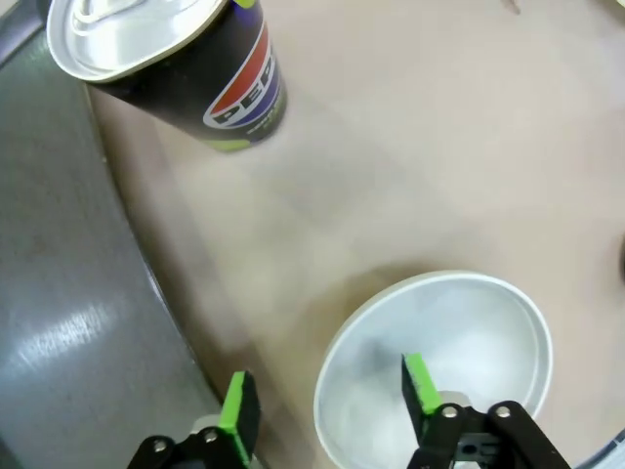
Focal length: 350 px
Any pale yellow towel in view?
no
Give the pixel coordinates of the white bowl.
(469, 323)
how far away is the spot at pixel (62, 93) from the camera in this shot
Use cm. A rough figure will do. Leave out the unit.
16
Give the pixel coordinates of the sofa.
sofa not visible
